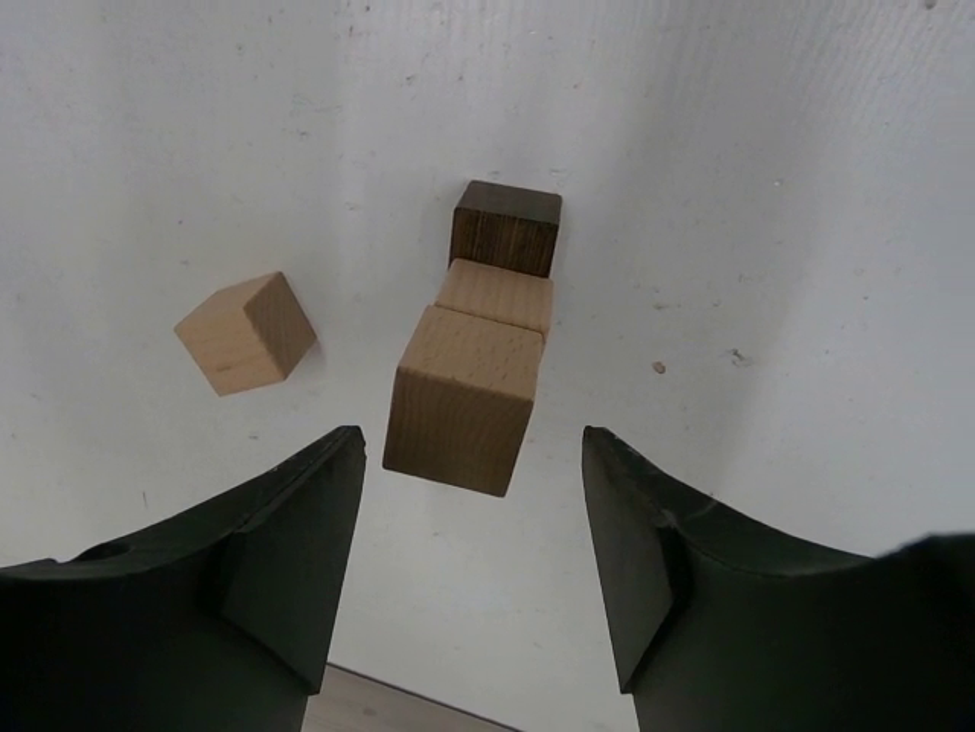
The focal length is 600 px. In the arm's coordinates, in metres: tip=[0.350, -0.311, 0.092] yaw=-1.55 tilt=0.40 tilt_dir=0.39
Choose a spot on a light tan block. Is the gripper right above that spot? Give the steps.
Light tan block: pixel (465, 382)
Going straight down, the gripper lands at: (468, 439)
Error right in the picture ≈ 0.004 m
Error up in the picture ≈ 0.027 m
Picture right, in the arm's axes = (cos(yaw), sin(yaw)) = (cos(-1.55), sin(-1.55)) = (0.021, -1.000)
Picture up, in the arm's axes = (-sin(yaw), cos(yaw)) = (1.000, 0.021)
Move = error right × picture right + error up × picture up = 0.004 × (0.021, -1.000) + 0.027 × (1.000, 0.021) = (0.027, -0.003) m
New position = tip + move = (0.350, -0.311) + (0.027, -0.003) = (0.377, -0.314) m
Length of the move = √(0.027² + (-0.003)²) = 0.027 m
Lined up (within 0.02 m)? 0.027 ≥ 0.02, so no
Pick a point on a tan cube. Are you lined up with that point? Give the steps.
Tan cube: pixel (249, 336)
Going straight down, the gripper lands at: (468, 439)
Error right in the picture ≈ -0.081 m
Error up in the picture ≈ 0.004 m
Picture right, in the arm's axes = (cos(yaw), sin(yaw)) = (cos(-1.55), sin(-1.55)) = (0.021, -1.000)
Picture up, in the arm's axes = (-sin(yaw), cos(yaw)) = (1.000, 0.021)
Move = error right × picture right + error up × picture up = -0.081 × (0.021, -1.000) + 0.004 × (1.000, 0.021) = (0.002, 0.081) m
New position = tip + move = (0.350, -0.311) + (0.002, 0.081) = (0.352, -0.230) m
Length of the move = √(0.002² + 0.081²) = 0.081 m
Lined up (within 0.02 m)? 0.081 ≥ 0.02, so no
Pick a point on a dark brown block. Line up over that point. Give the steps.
Dark brown block: pixel (506, 227)
Going straight down, the gripper lands at: (468, 439)
Error right in the picture ≈ 0.004 m
Error up in the picture ≈ 0.042 m
Picture right, in the arm's axes = (cos(yaw), sin(yaw)) = (cos(-1.55), sin(-1.55)) = (0.021, -1.000)
Picture up, in the arm's axes = (-sin(yaw), cos(yaw)) = (1.000, 0.021)
Move = error right × picture right + error up × picture up = 0.004 × (0.021, -1.000) + 0.042 × (1.000, 0.021) = (0.042, -0.003) m
New position = tip + move = (0.350, -0.311) + (0.042, -0.003) = (0.392, -0.314) m
Length of the move = √(0.042² + (-0.003)²) = 0.042 m
Lined up to begin with (within 0.02 m)? 0.042 ≥ 0.02, so no
